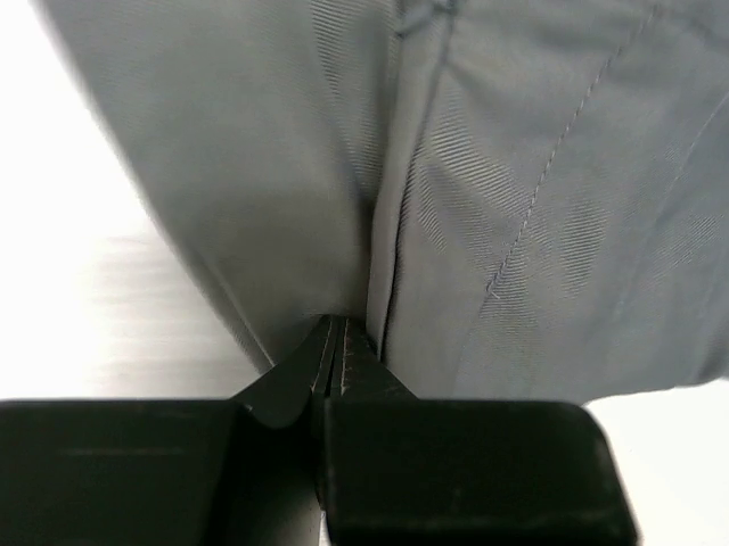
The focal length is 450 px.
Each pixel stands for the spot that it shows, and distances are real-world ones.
| Euclidean the point at (160, 465)–the point at (260, 152) | 10.5 cm |
| 3D dist the point at (543, 225) to the point at (566, 154) | 2.3 cm |
| farther of the point at (566, 154) and the point at (547, 378) | the point at (547, 378) |
| sensor-to-point at (636, 388) distance | 18.3 cm |
| the point at (160, 465) distance from viewpoint | 3.1 cm |
| estimated depth of the point at (260, 152) | 12.3 cm |
| the point at (543, 225) depth estimate | 14.4 cm |
